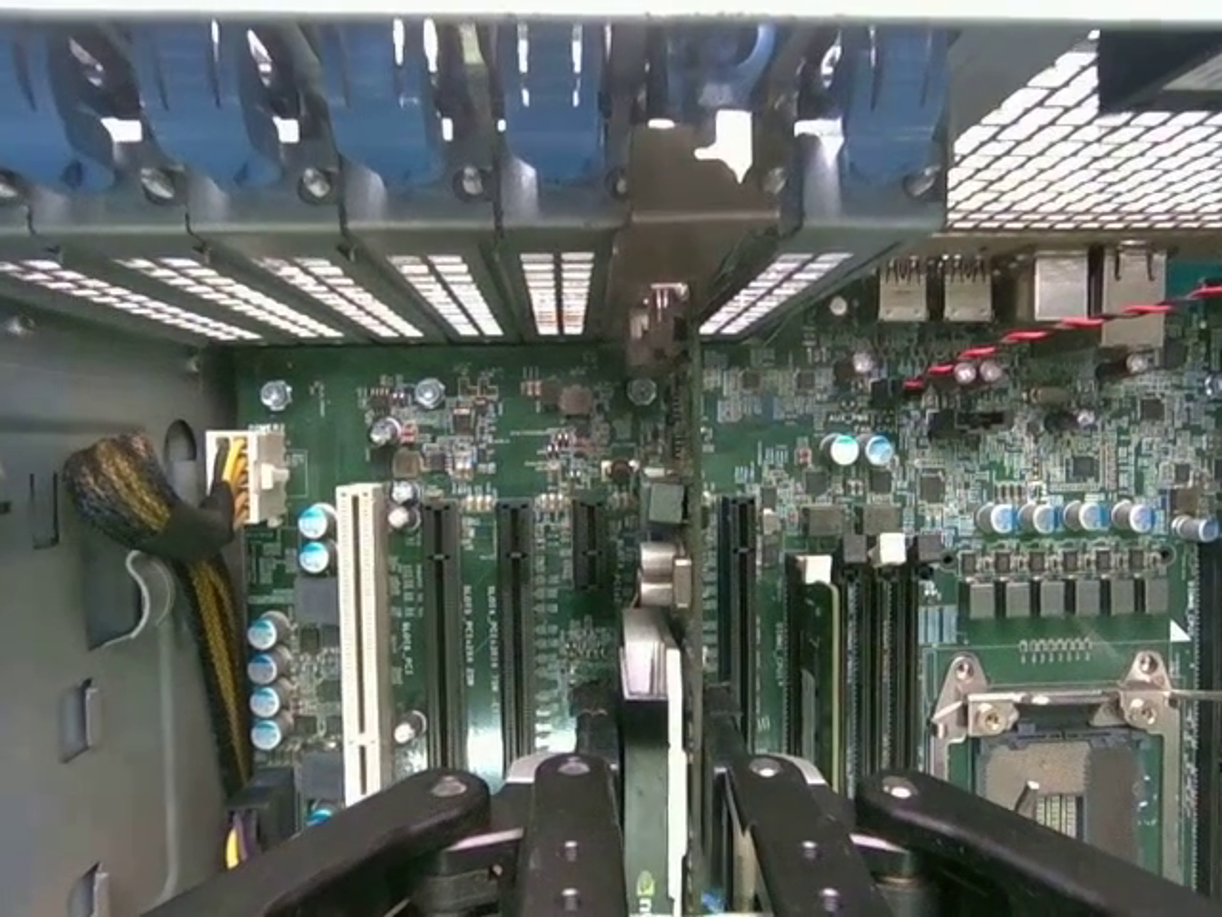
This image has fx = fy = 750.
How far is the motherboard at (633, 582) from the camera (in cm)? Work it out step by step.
Physical size ≈ 27.5 cm
Endpoints: (246, 574), (1200, 595)
Size in pixels = √((1200 - 246)² + (595 - 574)²) = 954 px
Distance = focal length × physical size / size in pixels = 750 × 27.5 / 954 = 21.6 cm
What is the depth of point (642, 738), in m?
0.127
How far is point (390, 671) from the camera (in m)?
0.205
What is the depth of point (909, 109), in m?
0.088
